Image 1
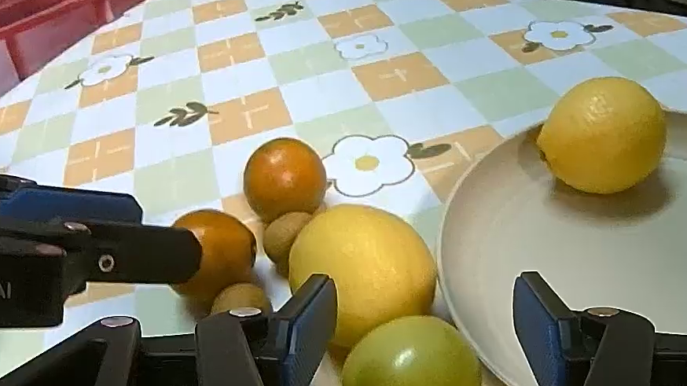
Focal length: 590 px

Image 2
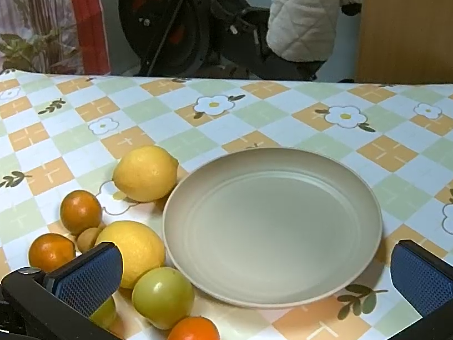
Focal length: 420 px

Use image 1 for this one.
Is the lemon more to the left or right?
right
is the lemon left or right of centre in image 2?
left
